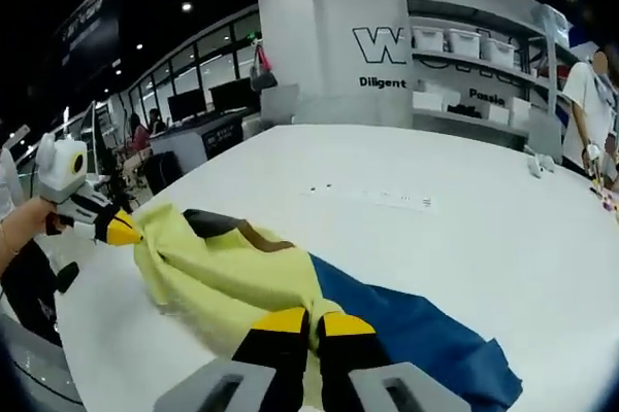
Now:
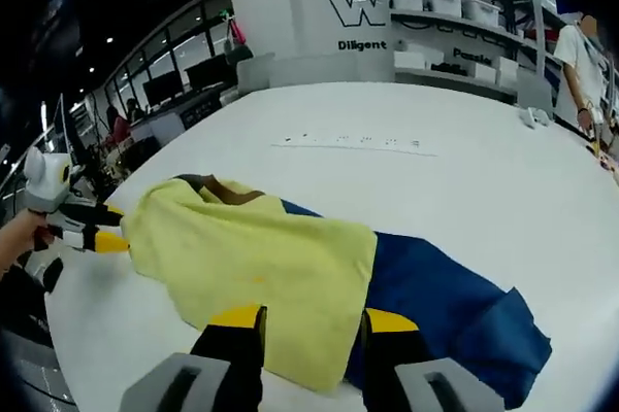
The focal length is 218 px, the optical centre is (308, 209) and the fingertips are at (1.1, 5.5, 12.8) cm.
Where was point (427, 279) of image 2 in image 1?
[421, 330]
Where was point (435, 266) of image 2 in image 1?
[428, 319]
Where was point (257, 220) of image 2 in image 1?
[284, 268]
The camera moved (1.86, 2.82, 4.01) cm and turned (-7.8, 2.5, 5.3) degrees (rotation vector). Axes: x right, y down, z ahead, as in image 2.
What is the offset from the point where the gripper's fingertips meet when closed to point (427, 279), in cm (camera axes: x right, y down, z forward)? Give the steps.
In image 1: (421, 330)
Lens distortion: too large to triangulate
Estimated depth ≈ 14.9 cm
Right of the camera ≈ 9.5 cm
Down from the camera ≈ 5.6 cm
From the fingertips = (right, down, depth) − fingertips = (9.5, 5.6, 14.9) − (1.1, 5.5, 12.8) = (8.4, 0.1, 2.1) cm
Between the fingers? no
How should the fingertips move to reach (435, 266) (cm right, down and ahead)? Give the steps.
In image 1: (428, 319)
Lens distortion: too large to triangulate
Estimated depth ≈ 15.5 cm
Right of the camera ≈ 10.6 cm
Down from the camera ≈ 4.7 cm
From the fingertips = (right, down, depth) − fingertips = (10.6, 4.7, 15.5) − (1.1, 5.5, 12.8) = (9.5, -0.8, 2.7) cm
Between the fingers? no
